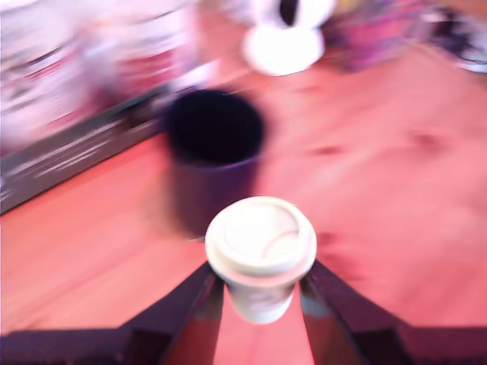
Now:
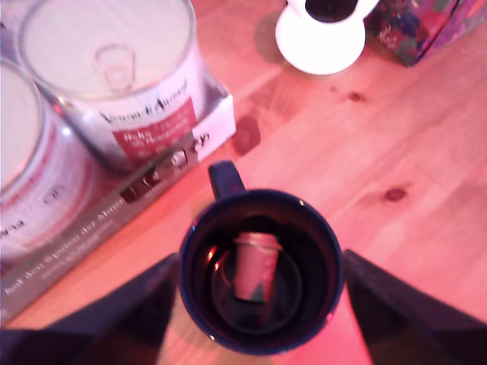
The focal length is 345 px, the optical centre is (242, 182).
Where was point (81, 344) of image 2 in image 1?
on the gripper
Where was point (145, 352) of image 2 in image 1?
on the gripper
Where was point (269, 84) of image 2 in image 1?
[241, 77]
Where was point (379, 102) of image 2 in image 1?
[322, 95]
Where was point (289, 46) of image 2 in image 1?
[257, 51]
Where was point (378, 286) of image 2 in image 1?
on the gripper
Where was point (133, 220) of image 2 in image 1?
[123, 149]
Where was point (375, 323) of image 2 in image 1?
on the gripper
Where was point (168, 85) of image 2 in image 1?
[167, 24]
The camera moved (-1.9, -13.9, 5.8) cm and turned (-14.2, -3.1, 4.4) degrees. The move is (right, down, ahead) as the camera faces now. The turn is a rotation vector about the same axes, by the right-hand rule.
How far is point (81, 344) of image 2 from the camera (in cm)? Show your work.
Same point in image 1: it moves with the camera, so can't triangulate
Estimated depth ≈ 7.2 cm
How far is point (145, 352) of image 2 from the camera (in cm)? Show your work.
Same point in image 1: it moves with the camera, so can't triangulate
Estimated depth ≈ 10.2 cm
